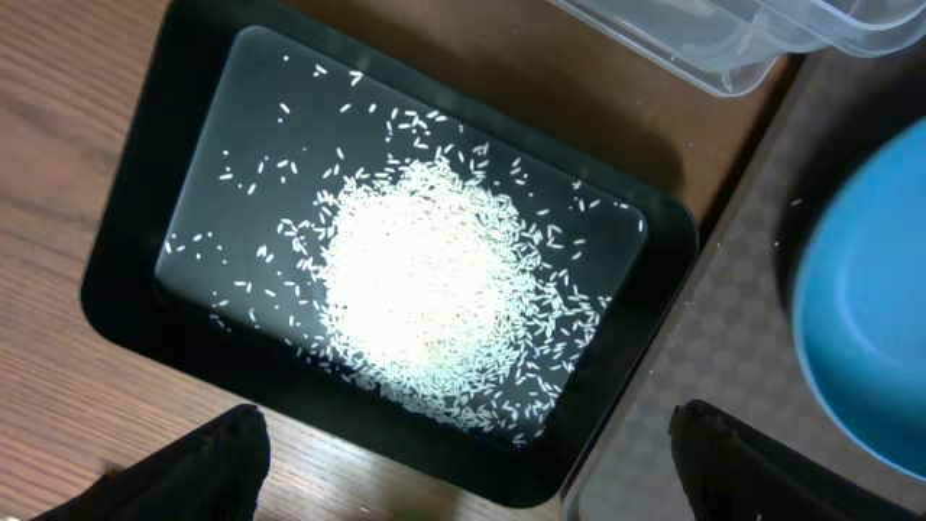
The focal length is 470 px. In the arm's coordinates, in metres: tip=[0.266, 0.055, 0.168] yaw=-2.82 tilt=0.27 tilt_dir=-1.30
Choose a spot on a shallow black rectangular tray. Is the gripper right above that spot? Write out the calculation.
Shallow black rectangular tray: pixel (512, 476)
Spot straight below the gripper: (460, 265)
Gap right in the picture ≈ 0.031 m
Gap up in the picture ≈ -0.124 m
Picture right, in the arm's axes = (cos(yaw), sin(yaw)) = (cos(-2.82), sin(-2.82)) = (-0.949, -0.316)
Picture up, in the arm's axes = (-sin(yaw), cos(yaw)) = (0.316, -0.949)
Move = gap right × picture right + gap up × picture up = 0.031 × (-0.949, -0.316) + (-0.124) × (0.316, -0.949) = (-0.069, 0.108) m
Goal = tip + move = (0.266, 0.055) + (-0.069, 0.108) = (0.197, 0.163) m
Distance to move = √((-0.069)² + 0.108²) = 0.128 m
Lined up (within 0.02 m)? 0.128 ≥ 0.02, so no
